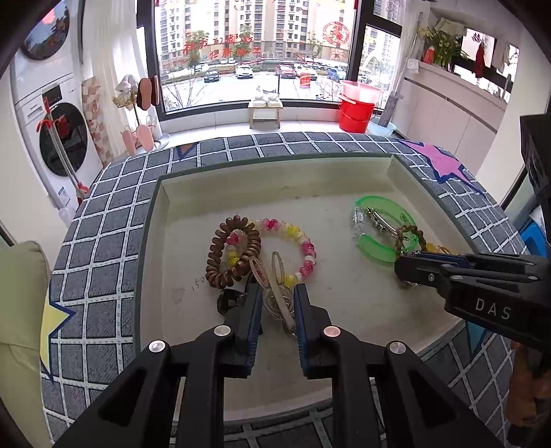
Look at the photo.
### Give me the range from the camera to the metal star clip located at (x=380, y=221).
194 mm.

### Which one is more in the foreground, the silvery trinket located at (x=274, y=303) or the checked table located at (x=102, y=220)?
The silvery trinket.

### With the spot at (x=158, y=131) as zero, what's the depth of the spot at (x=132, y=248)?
-1329 mm.

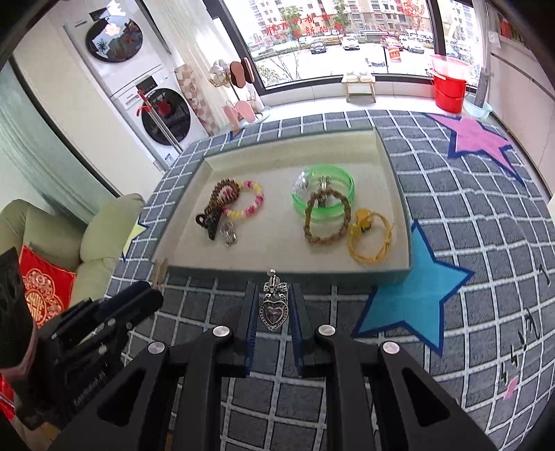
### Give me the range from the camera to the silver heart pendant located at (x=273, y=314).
125 mm.

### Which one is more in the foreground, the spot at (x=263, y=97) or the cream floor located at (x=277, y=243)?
The cream floor located at (x=277, y=243).

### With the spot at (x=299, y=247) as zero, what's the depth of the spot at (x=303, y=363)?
-152 mm.

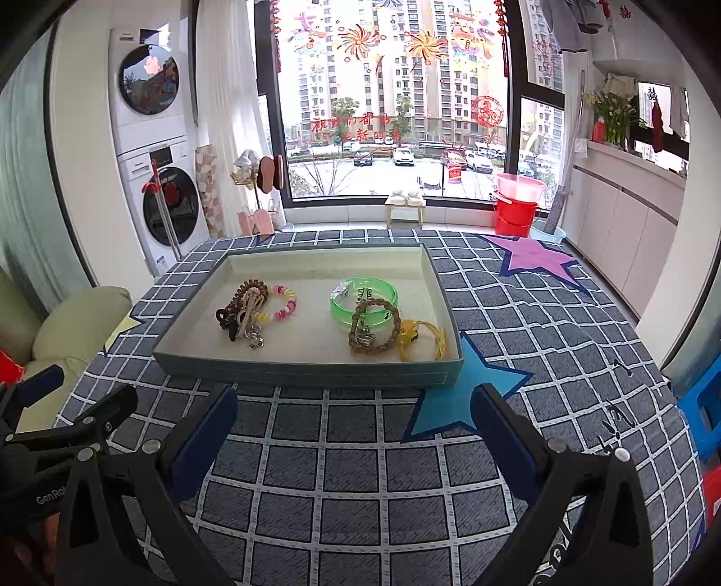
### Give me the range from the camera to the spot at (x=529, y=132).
1445 mm.

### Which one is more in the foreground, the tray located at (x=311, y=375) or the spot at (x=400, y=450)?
The spot at (x=400, y=450).

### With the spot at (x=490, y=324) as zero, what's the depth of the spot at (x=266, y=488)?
-121 mm.

